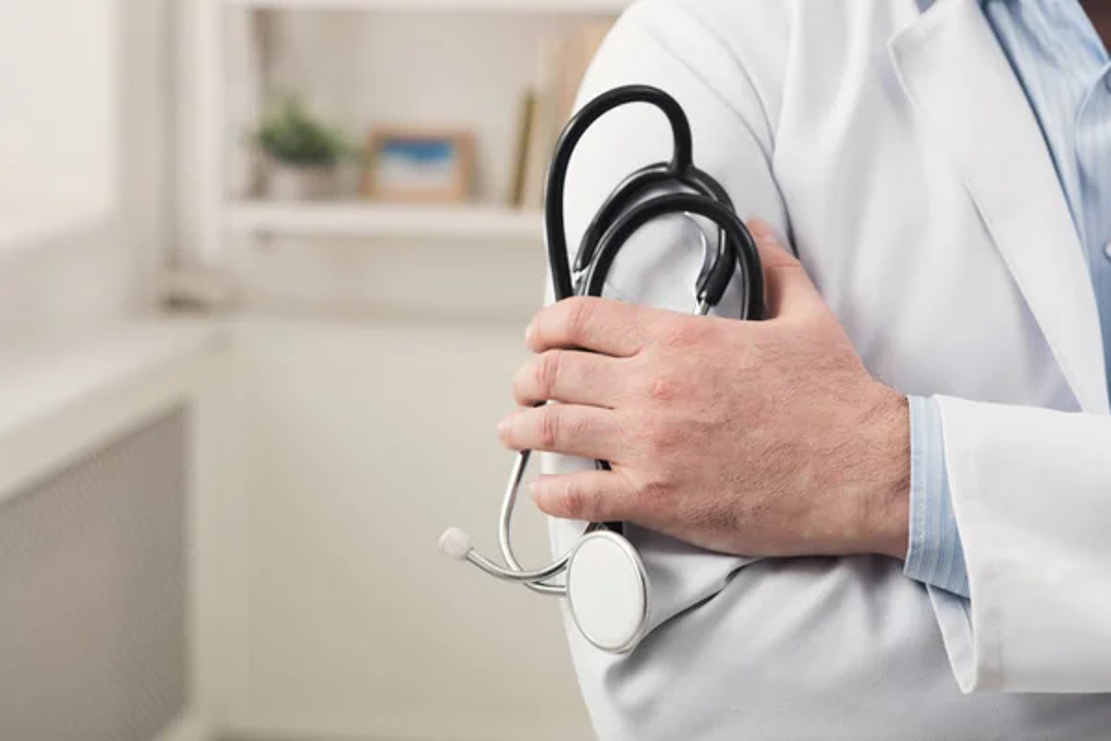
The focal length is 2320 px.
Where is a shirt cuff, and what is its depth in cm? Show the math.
Pixel: (932, 506)
Opposite edges: (921, 397), (941, 588)
Span in the image = √((941 − 921)² + (588 − 397)²) = 192 px
Physical span ≈ 7.3 cm
Depth = focal length × physical span / span in the image = 2320 × 7.3 / 192 = 88.2 cm
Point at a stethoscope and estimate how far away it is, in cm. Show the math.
Pixel: (623, 213)
Opposite edges: (584, 636), (667, 97)
Span in the image = √((667 − 584)² + (636 − 97)²) = 545 px
Physical span ≈ 21.1 cm
Depth = focal length × physical span / span in the image = 2320 × 21.1 / 545 = 89.8 cm
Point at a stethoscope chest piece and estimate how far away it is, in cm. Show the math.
Pixel: (608, 591)
Opposite edges: (597, 530), (619, 653)
Span in the image = √((619 − 597)² + (653 − 530)²) = 125 px
Physical span ≈ 4.7 cm
Depth = focal length × physical span / span in the image = 2320 × 4.7 / 125 = 87.2 cm
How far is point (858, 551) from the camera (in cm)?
89.6
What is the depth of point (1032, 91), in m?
0.991
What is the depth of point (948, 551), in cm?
88.6
